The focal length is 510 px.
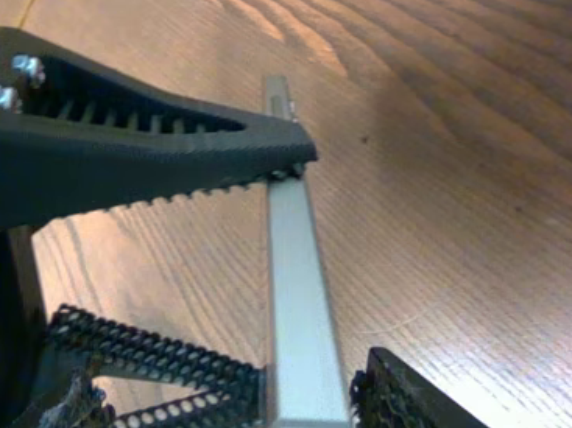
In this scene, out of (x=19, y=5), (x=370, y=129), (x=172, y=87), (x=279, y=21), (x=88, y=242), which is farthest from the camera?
(x=19, y=5)

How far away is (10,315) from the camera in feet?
0.42

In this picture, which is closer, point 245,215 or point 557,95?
point 557,95

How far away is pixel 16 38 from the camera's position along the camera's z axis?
0.11 meters

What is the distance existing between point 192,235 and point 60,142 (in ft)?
0.89

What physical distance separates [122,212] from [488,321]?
0.927 feet

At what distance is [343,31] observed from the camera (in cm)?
30.2

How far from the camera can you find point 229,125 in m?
0.11

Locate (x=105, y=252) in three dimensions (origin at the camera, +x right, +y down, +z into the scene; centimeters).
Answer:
(-14.9, 3.2, 40.1)

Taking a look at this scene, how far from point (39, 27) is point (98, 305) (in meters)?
0.39

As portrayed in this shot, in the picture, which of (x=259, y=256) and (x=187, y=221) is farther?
(x=187, y=221)

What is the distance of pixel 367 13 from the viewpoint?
29.5 centimetres

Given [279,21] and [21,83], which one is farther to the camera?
[279,21]

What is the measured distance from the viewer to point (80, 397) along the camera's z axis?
77 mm

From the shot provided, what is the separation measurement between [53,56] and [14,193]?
0.152ft

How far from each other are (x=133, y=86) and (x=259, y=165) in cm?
3.6

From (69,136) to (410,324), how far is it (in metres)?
0.20

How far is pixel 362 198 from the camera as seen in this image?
272mm

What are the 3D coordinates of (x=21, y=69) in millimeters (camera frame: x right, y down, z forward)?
(-53, -29, 95)

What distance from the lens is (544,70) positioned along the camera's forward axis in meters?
0.23

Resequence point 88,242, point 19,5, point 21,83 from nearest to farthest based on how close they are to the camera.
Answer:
point 21,83, point 88,242, point 19,5

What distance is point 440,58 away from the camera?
26.4cm

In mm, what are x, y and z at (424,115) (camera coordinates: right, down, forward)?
(67, -48, 262)
